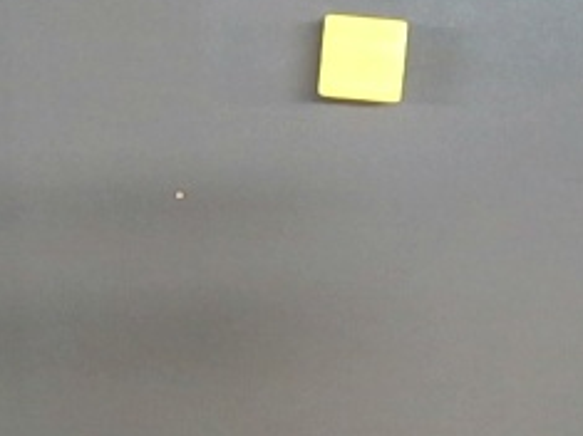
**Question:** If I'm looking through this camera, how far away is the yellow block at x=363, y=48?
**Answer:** 572 millimetres

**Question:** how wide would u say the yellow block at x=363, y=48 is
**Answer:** 50 millimetres

